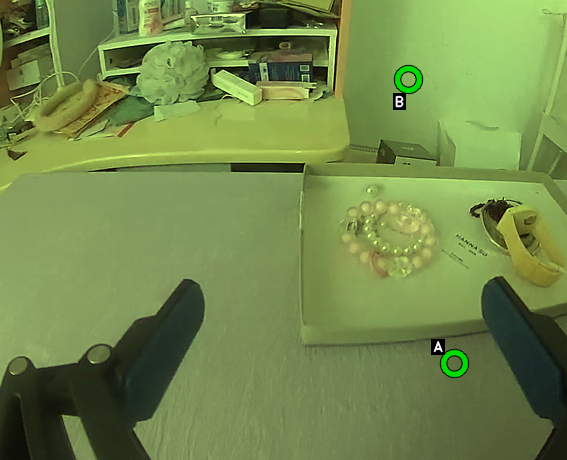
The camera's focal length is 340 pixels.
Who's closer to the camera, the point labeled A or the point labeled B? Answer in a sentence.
The point labeled A and the point labeled B differ in depth, and the closer of them is the point labeled A.
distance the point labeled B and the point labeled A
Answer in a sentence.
Measured point to point, the point labeled B and the point labeled A are 0.75 meters apart.
